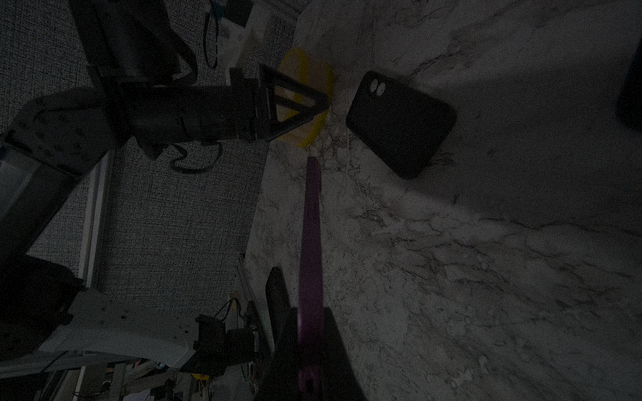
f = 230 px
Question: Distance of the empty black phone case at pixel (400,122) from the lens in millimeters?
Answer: 249 millimetres.

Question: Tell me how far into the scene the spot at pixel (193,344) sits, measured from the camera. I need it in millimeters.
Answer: 392 millimetres.

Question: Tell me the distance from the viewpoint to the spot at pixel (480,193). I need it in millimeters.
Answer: 172 millimetres.

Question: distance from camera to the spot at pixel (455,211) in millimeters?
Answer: 187 millimetres.

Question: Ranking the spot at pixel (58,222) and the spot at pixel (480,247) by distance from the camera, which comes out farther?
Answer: The spot at pixel (58,222).

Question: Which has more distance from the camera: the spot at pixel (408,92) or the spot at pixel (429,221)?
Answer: The spot at pixel (408,92).

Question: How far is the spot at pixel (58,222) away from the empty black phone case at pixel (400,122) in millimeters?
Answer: 796 millimetres.

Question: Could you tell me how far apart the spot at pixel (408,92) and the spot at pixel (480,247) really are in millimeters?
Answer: 162 millimetres.

